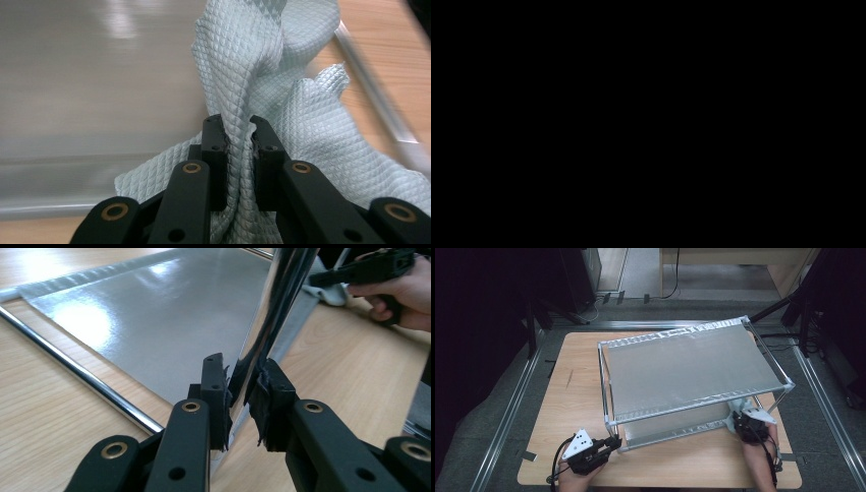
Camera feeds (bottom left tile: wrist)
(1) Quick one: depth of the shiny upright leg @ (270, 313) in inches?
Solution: 2.9 inches
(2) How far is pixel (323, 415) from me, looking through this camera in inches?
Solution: 2.7 inches
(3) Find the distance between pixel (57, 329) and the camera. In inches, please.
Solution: 8.3 inches
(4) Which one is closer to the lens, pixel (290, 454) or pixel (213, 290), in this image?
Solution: pixel (290, 454)
